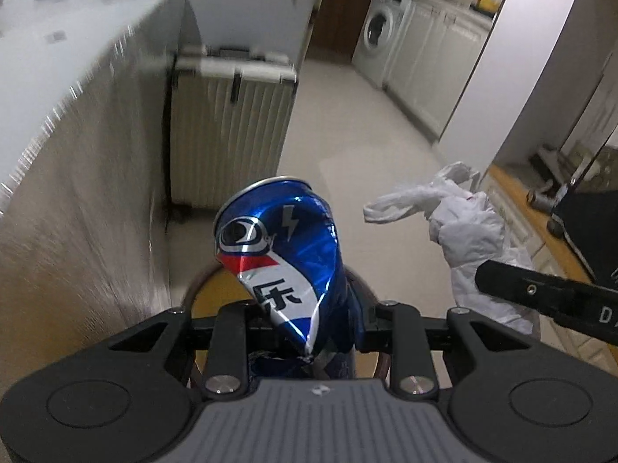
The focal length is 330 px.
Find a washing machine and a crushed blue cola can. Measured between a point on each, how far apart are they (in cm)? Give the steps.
Washing machine: at (380, 30), depth ≈ 242.3 cm
Crushed blue cola can: at (283, 256), depth ≈ 11.4 cm
Offset in the image plane ≈ 162.3 cm
Depth offset = 242.3 − 11.4 = 230.9 cm
Distance = √(offset in the image plane² + depth offset²) = √(162.3² + 230.9²) = 282.2 cm
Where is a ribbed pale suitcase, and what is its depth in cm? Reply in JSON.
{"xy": [232, 137], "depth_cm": 90.6}
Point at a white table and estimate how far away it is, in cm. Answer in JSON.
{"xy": [56, 76], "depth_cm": 17.2}
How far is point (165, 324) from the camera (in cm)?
8.5
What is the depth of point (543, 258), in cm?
122.2
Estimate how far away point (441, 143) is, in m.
1.891
